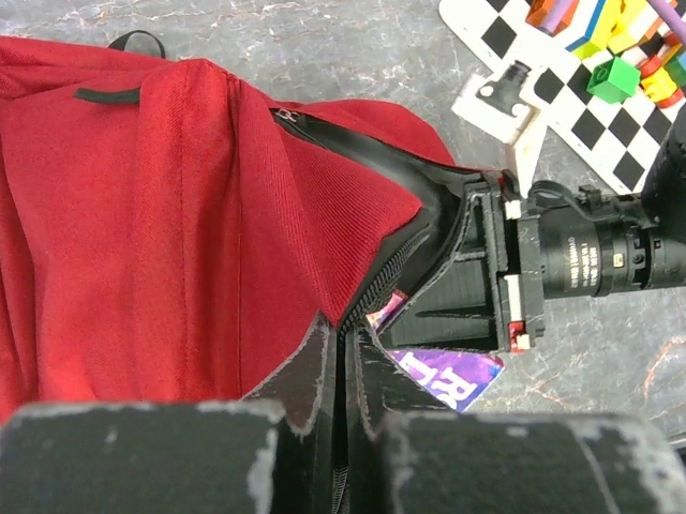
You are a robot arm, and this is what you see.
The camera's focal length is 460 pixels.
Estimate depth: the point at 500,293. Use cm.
25.8 centimeters
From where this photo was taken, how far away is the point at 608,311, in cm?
53.9 centimeters
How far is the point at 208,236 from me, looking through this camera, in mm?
288 millimeters
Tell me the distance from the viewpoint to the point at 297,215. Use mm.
158 millimeters
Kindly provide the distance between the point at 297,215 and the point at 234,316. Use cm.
14.5 centimeters
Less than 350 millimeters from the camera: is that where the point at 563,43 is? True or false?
False
